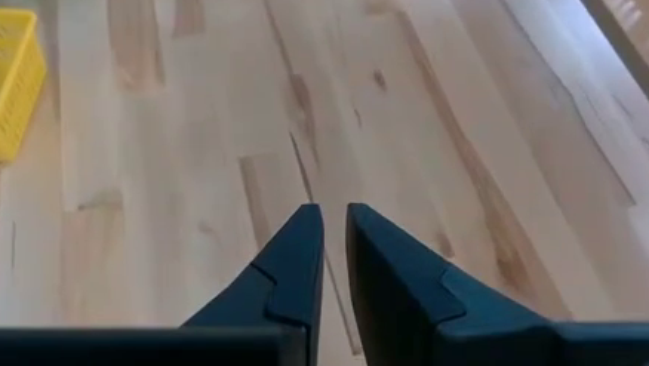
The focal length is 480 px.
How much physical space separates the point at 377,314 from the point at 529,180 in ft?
1.057

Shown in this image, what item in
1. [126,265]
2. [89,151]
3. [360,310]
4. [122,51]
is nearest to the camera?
[360,310]

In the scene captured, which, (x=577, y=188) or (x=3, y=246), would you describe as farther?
(x=577, y=188)

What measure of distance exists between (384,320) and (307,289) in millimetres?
19

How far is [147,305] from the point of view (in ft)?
1.046

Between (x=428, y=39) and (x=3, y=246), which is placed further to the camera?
(x=428, y=39)

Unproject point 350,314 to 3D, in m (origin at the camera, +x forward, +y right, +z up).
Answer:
(0.324, 0.017, -0.086)

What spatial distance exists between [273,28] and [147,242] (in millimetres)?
213

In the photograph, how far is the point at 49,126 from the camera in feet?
1.212

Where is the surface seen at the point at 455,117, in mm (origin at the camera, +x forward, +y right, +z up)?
(390, 105, 53)

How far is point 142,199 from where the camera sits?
13.73 inches

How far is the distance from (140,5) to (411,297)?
0.439m

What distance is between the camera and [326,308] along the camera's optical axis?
32.4cm

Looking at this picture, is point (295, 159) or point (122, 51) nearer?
point (295, 159)

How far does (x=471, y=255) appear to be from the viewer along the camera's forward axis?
0.345 meters

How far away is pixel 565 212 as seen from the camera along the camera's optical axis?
0.361 meters

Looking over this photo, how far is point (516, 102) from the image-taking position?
399mm

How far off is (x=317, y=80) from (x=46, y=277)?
0.822ft

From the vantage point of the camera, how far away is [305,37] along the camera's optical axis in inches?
16.42

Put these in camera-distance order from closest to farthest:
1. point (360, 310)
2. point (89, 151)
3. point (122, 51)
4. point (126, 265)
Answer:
1. point (360, 310)
2. point (126, 265)
3. point (89, 151)
4. point (122, 51)

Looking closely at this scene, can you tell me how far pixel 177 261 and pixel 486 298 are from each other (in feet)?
0.967

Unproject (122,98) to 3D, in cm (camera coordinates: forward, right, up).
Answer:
(38.3, -16.7, 6.9)

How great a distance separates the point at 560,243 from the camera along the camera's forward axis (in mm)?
352
